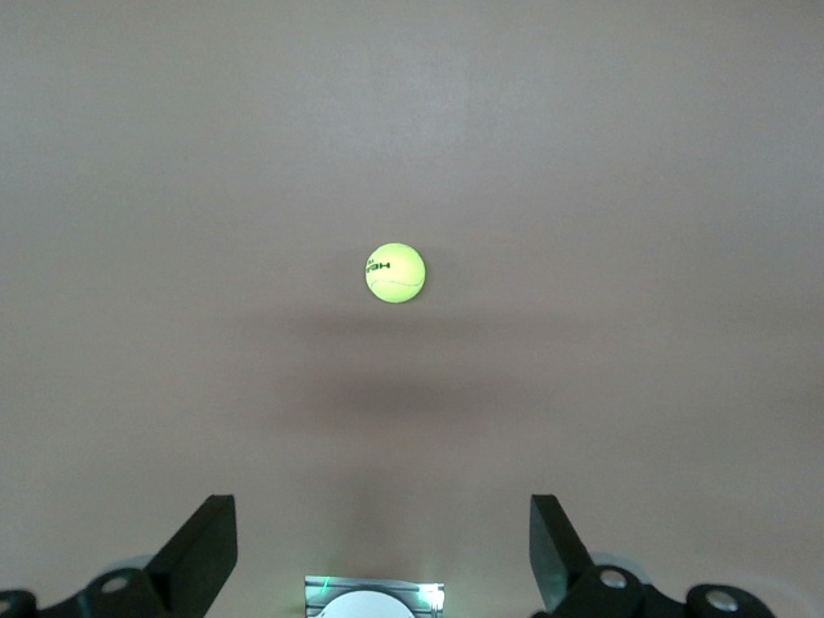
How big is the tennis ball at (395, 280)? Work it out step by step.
True size ≈ 6.4 cm
Opposite edges: (395, 243), (395, 303)
Apparent size = 303 − 243 = 60 px
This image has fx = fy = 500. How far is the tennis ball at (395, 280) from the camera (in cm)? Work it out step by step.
Distance from the camera = focal length × true size / apparent size = 500 × 6.4 / 60 = 53.3 cm
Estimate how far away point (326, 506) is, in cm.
65.8
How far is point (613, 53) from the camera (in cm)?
52.3
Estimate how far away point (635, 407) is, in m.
0.615
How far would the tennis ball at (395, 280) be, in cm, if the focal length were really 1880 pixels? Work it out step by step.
Distance from the camera = focal length × true size / apparent size = 1880 × 6.4 / 60 = 200.5 cm
